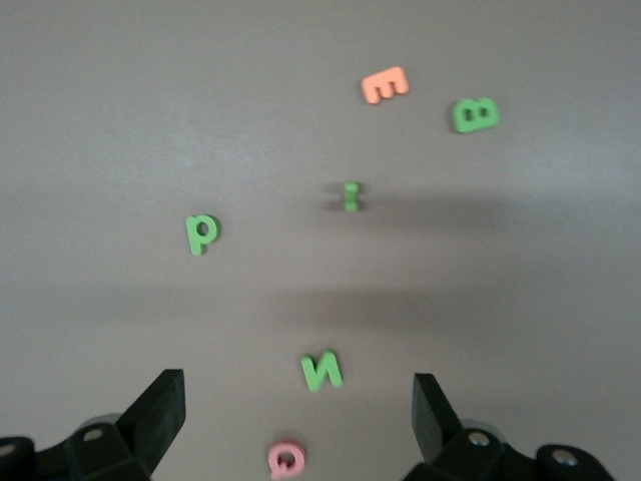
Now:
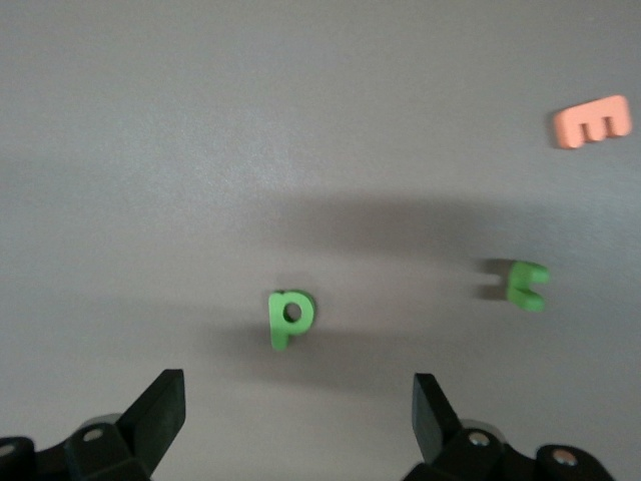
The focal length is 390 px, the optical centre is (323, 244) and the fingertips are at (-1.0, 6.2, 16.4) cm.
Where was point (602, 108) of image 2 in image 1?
[387, 76]
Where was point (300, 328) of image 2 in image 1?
[210, 238]
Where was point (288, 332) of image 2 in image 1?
[202, 242]
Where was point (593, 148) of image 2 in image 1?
[387, 103]
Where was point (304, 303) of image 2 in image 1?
[209, 221]
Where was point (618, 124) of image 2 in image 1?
[399, 86]
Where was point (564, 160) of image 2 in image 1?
[370, 112]
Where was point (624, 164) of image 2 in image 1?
[409, 112]
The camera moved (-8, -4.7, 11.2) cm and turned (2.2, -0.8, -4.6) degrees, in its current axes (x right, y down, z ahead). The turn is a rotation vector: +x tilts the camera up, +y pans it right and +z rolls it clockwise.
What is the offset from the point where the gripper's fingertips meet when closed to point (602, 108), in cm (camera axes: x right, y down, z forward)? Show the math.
Match in image 1: (387, 76)
Lens distortion: small
Without the rotation = (387, 76) rotated by (-2.2, 0.8, 4.6) degrees = (404, 99)
Shift in x = 404 - 602 = -198 px
Pixels from centre = 404 - 323 = 81 px
Depth = (focal length * move right - pixels from centre * move ahead) / shift = (390 * (-8) - 81 * 11.2) / (-198) = (-3120 - 907.2) / (-198) = -4027.2 / (-198) = 20.3 cm
Right of the camera: about 14.7 cm
Down from the camera: about -7.2 cm
Offset = (right, down, depth) - fingertips = (14.7, -7.2, 20.3) - (-1.0, 6.2, 16.4) = (15.7, -13.4, 3.9) cm
Between the fingers? no
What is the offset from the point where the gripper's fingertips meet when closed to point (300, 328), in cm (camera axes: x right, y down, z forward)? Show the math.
Match in image 1: (210, 238)
Lens distortion: small
Without the rotation = (210, 238) rotated by (-2.2, 0.8, 4.6) degrees = (216, 244)
Shift in x = 216 - 300 = -84 px
Pixels from centre = 216 - 323 = -107 px
Depth = (focal length * move right - pixels from centre * move ahead) / shift = (390 * (-8) - (-107) * 11.2) / (-84) = (-3120 - (-1198.4)) / (-84) = -1921.6 / (-84) = 22.9 cm
Right of the camera = (x - centre x) * depth / focal length = (300 - 323) * 22.9 / 390 = -1.4 cm
Down from the camera = (y - centre y) * depth / focal length = (328 - 244) * 22.9 / 390 = 4.9 cm
Offset = (right, down, depth) - fingertips = (-1.4, 4.9, 22.9) - (-1.0, 6.2, 16.4) = (-0.4, -1.3, 6.5) cm
Between the fingers? no
